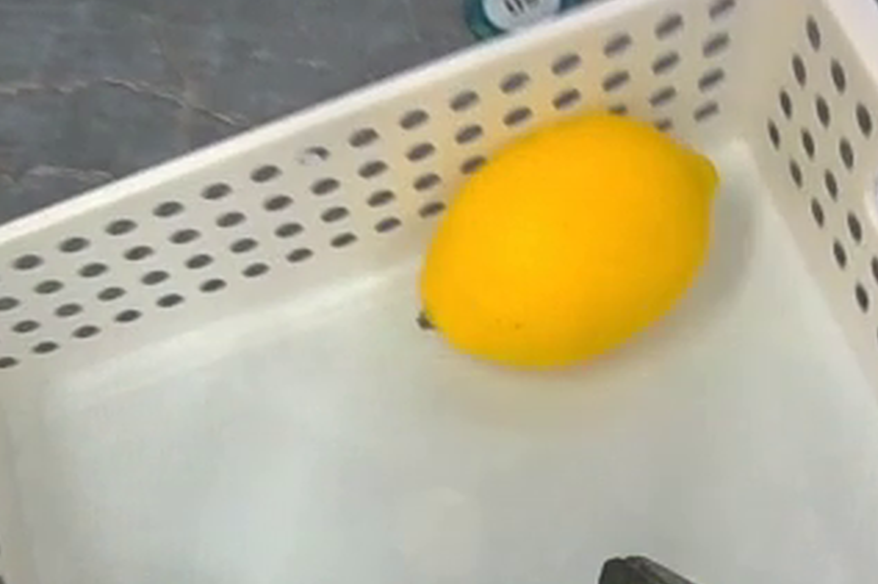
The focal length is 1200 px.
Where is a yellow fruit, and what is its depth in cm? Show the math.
Pixel: (577, 222)
Opposite edges: (509, 365), (632, 120)
Span in the image = √((632 − 509)² + (365 − 120)²) = 274 px
Real span ≈ 7.6 cm
Distance = focal length × real span ÷ span in the image = 1200 × 7.6 ÷ 274 = 33.3 cm
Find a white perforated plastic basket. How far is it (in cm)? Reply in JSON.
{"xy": [170, 422], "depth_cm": 39.9}
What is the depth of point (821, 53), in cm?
31.7
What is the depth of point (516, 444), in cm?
37.0
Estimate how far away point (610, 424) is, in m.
0.365
